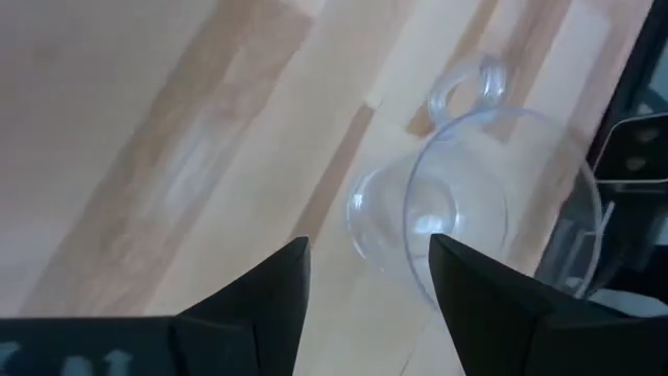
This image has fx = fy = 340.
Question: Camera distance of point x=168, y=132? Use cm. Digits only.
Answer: 16.5

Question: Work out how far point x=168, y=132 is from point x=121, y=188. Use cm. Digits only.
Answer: 3.5

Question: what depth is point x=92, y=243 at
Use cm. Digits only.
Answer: 15.7

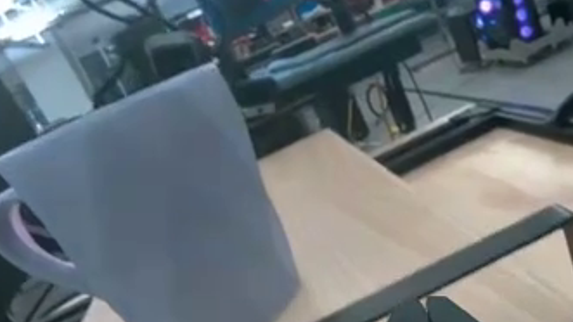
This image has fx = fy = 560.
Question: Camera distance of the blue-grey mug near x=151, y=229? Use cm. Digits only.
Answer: 19.3

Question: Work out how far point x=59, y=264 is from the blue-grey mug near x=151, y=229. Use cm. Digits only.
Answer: 5.7

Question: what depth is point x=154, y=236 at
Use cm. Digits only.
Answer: 19.3

